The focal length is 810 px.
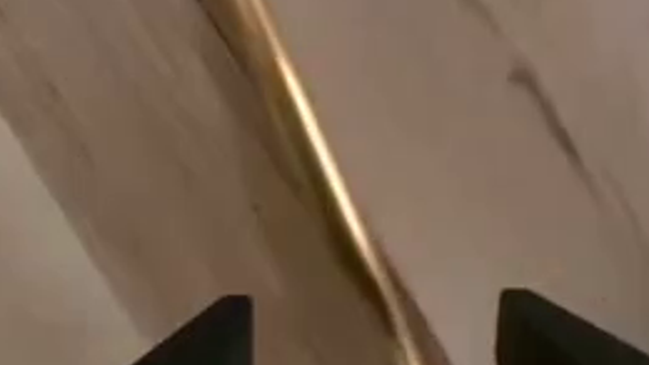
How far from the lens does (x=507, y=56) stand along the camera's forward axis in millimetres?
119

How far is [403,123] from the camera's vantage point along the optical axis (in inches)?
4.82

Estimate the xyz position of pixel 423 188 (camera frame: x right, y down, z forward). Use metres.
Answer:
(0.015, 0.001, 0.125)

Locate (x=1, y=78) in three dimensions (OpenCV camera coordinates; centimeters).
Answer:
(-5.1, -1.6, 12.5)

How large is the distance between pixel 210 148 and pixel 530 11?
0.169 feet

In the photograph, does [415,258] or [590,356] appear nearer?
[590,356]

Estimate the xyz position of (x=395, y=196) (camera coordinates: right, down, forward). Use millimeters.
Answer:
(11, 2, 125)

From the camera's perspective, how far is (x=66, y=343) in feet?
0.45

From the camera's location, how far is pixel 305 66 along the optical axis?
0.399 ft

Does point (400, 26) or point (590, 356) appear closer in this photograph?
point (590, 356)

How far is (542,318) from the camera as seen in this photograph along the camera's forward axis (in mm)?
95

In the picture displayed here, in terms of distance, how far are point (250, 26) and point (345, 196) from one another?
0.03m

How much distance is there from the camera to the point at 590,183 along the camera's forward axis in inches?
4.82

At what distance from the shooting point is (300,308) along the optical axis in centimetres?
13.1

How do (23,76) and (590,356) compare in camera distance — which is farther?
(23,76)

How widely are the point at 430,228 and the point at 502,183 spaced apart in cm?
1.3

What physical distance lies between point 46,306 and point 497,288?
7.4 centimetres

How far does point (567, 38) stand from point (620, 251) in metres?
0.03

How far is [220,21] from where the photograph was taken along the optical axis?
0.396 feet

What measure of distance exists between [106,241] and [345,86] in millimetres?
46

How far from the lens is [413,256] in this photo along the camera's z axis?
0.13 metres
